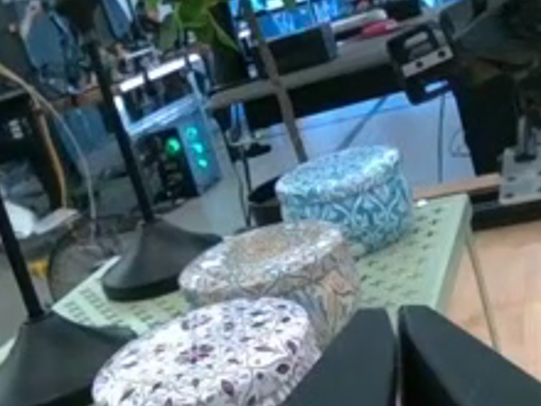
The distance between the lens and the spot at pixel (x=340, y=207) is 14.8 in.
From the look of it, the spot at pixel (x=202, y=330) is 8.9 in from the camera.
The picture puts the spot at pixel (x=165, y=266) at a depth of 15.9 in.
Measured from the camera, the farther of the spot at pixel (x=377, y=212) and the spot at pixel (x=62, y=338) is the spot at pixel (x=377, y=212).
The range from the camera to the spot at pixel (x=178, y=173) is 192.9 in.
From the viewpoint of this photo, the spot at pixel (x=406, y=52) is 23.9 in away.
